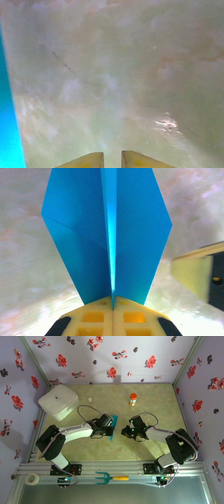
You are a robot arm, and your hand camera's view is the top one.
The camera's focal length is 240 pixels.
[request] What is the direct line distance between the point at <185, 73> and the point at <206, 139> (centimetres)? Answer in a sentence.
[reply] The segment joining the point at <185, 73> and the point at <206, 139> has a length of 2.8 cm.
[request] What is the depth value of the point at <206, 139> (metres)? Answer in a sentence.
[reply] The z-distance from the camera to the point at <206, 139> is 0.095 m.
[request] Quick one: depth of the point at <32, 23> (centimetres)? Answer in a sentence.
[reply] The point at <32, 23> appears at a camera distance of 15.2 cm.
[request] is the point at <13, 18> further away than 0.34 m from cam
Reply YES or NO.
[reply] NO
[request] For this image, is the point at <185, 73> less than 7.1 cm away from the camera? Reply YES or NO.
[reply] NO
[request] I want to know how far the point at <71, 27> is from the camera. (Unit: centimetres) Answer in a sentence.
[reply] In camera coordinates, the point at <71, 27> has a depth of 12.8 cm.
